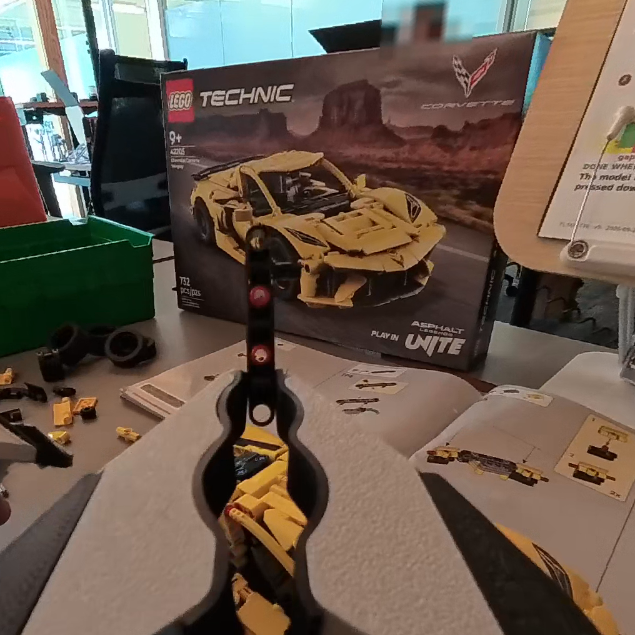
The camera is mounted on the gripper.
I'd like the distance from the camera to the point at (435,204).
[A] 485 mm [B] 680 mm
[A] 485 mm
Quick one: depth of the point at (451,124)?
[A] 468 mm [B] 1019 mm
[A] 468 mm
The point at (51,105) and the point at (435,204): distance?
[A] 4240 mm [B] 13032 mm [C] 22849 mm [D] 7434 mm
[A] 4240 mm
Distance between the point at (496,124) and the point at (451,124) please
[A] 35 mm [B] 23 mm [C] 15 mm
[A] 35 mm
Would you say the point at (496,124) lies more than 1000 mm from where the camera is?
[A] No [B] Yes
[A] No
